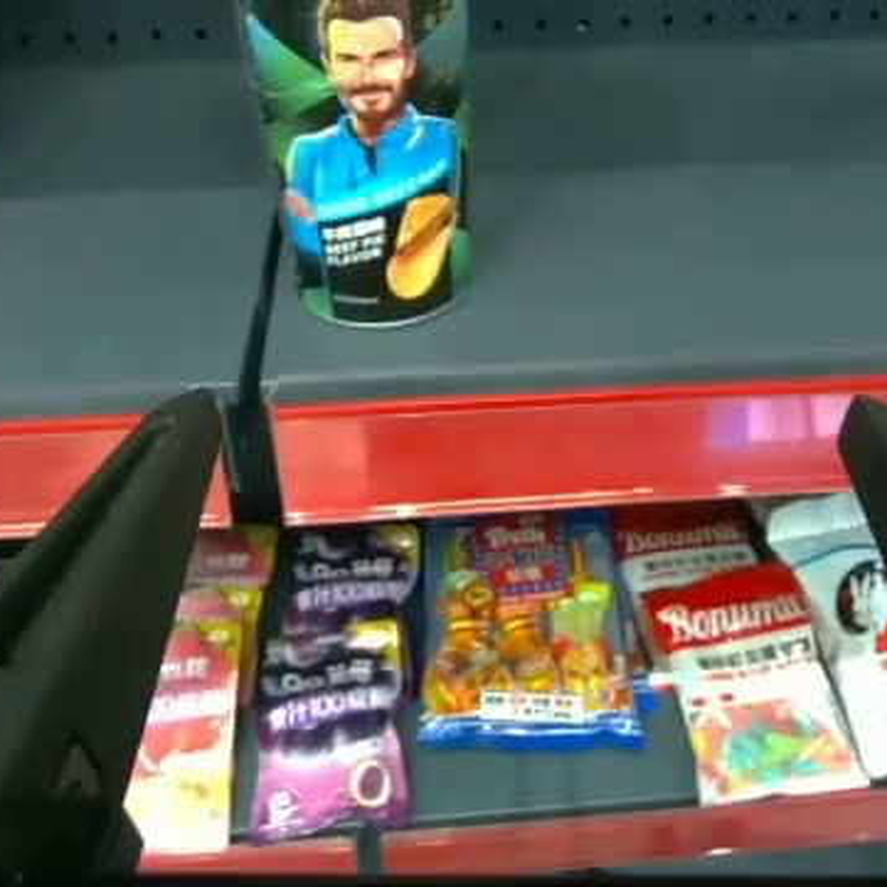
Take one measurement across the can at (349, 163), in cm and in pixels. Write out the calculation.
Actual size ≈ 5.7 cm
Endpoints: (276, 164), (463, 162)
Size in pixels = sqrt((463 - 276)^2 + (164 - 162)^2) = 187 px
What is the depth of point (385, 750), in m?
0.576
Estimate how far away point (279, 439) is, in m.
0.255
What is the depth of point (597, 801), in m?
0.567
